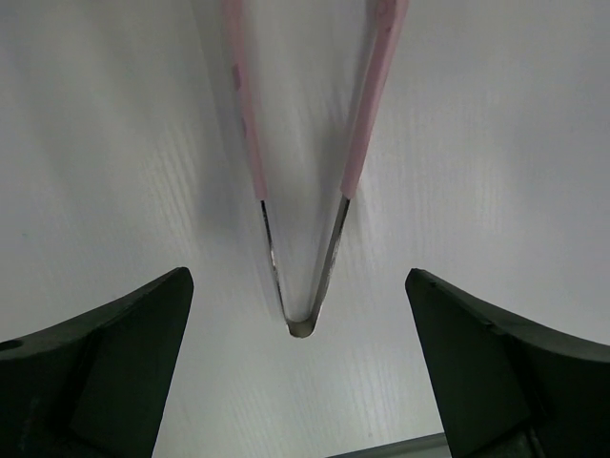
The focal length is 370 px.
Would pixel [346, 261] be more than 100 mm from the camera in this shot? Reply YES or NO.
YES
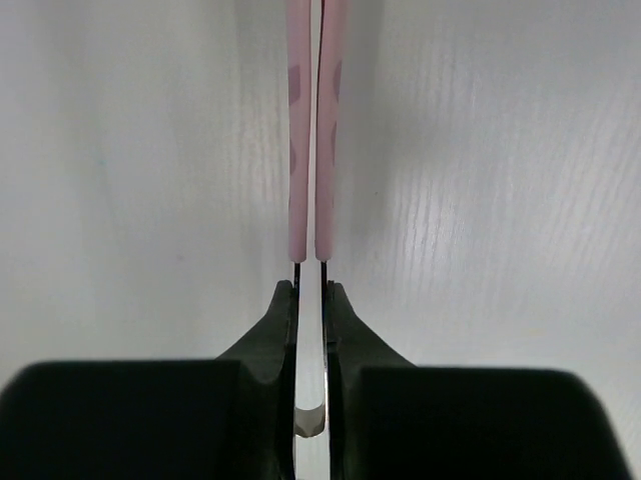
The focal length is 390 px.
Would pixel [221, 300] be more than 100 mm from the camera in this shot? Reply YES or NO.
YES
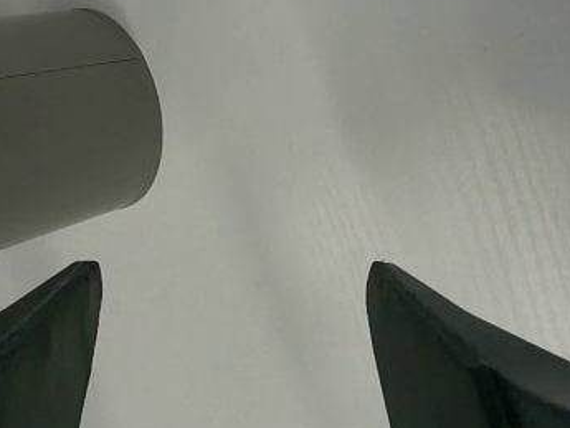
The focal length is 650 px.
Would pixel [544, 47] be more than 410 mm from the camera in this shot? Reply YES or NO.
NO
